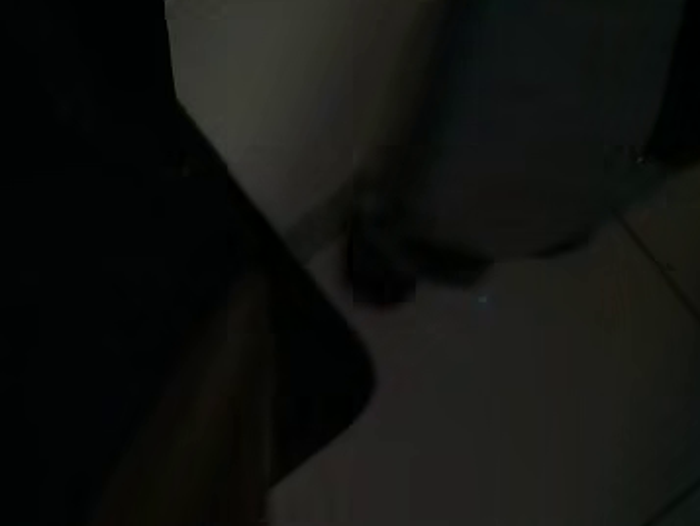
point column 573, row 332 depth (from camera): 0.603 m
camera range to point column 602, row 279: 0.605 m
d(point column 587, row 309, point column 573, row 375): 0.052 m
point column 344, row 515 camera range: 0.599 m
